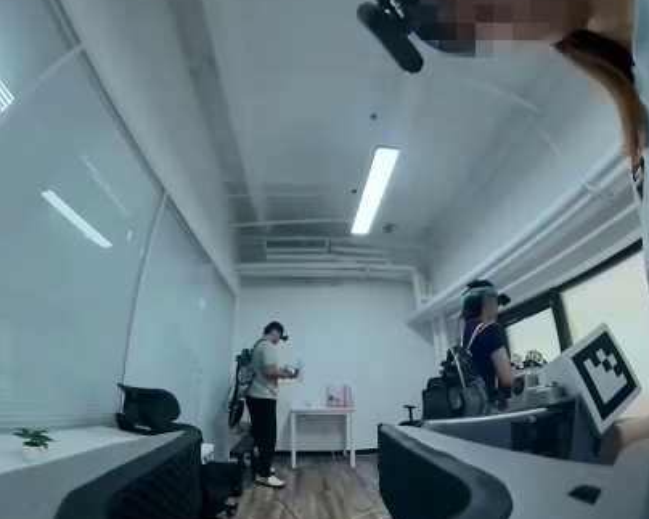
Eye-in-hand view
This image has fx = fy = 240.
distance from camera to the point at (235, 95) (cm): 205
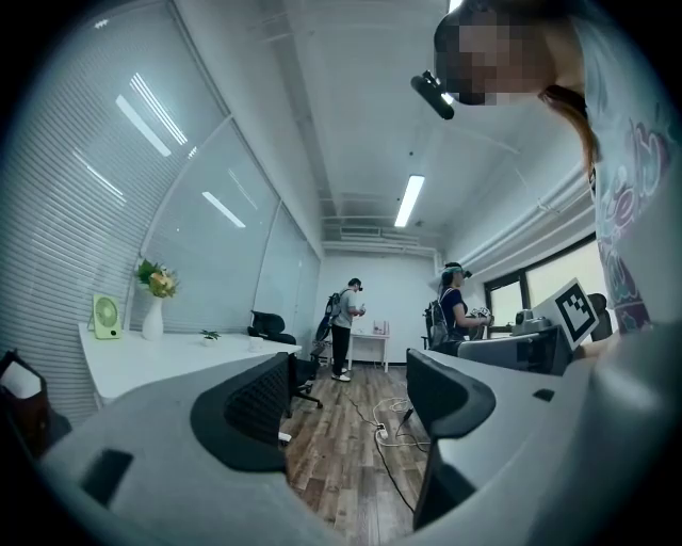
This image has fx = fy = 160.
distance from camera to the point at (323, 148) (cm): 213
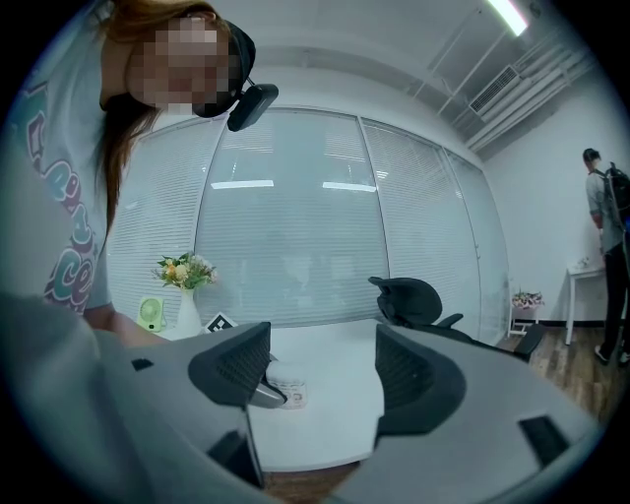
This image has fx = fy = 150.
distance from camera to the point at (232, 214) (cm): 74
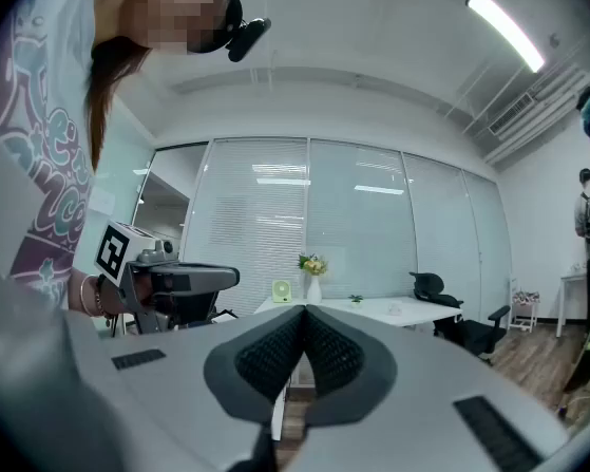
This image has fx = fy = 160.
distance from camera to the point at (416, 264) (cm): 130
